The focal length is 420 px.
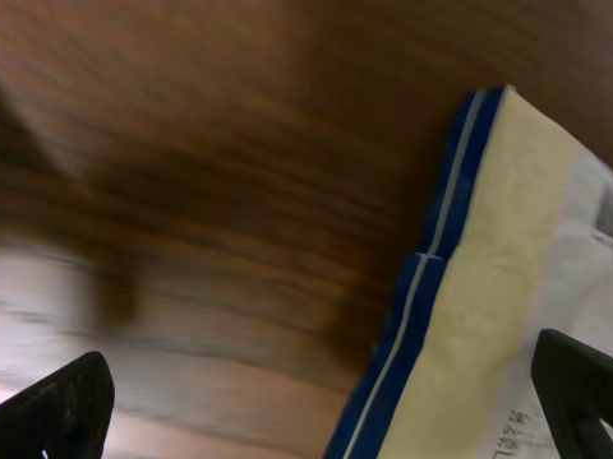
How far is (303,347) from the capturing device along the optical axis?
13.4 cm

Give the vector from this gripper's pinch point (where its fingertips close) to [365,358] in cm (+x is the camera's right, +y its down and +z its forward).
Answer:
(2.0, 1.0, 4.6)

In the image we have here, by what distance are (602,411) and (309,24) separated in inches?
4.51

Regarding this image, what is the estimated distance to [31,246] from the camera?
109 mm

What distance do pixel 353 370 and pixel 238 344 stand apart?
4.1cm

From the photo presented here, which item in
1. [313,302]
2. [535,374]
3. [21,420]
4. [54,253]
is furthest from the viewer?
[313,302]

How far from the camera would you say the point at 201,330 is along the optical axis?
0.12 m

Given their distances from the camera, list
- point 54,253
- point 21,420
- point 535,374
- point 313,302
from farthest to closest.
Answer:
point 313,302 > point 54,253 > point 535,374 > point 21,420

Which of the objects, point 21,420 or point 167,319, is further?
point 167,319

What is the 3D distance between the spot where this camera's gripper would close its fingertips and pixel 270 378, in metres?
0.04

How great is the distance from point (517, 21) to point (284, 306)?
0.402ft

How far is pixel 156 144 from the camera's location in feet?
0.37

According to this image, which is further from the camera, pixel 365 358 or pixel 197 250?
pixel 365 358

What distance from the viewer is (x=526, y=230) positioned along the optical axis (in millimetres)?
112

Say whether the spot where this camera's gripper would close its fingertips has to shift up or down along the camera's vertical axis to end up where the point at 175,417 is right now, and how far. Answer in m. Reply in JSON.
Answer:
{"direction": "down", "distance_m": 0.023}

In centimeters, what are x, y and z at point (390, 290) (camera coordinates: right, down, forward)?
(2.8, 2.0, 13.9)

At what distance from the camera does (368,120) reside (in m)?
0.13

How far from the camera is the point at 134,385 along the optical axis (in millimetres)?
122

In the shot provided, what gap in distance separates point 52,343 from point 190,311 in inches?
1.48

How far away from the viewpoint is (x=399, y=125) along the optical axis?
13.1 cm

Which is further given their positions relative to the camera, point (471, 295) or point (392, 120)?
point (392, 120)

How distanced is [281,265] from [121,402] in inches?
2.42

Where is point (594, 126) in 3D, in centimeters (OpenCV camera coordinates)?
(10.8, -3.8, 15.2)

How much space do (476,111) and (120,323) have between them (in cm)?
12.1

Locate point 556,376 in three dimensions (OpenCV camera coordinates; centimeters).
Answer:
(5.0, 2.9, 8.2)

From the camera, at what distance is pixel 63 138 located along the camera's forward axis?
10.7 centimetres

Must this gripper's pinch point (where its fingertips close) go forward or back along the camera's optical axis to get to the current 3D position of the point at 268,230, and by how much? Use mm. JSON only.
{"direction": "forward", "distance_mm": 30}
